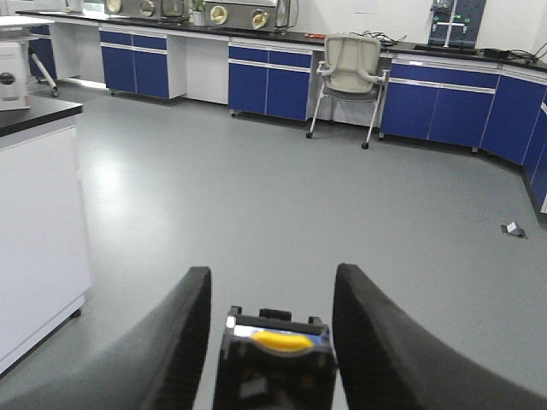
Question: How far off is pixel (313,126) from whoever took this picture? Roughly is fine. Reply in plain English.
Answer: It's about 12 feet away.

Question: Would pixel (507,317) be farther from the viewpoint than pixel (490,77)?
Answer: No.

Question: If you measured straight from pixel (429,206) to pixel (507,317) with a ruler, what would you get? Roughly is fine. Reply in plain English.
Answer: Around 3 feet, point to point.

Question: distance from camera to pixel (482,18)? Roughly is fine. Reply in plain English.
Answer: 12 feet.

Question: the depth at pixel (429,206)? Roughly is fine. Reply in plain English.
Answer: Depth: 8 feet.

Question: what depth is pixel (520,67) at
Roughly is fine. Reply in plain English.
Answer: Its depth is about 10 feet.

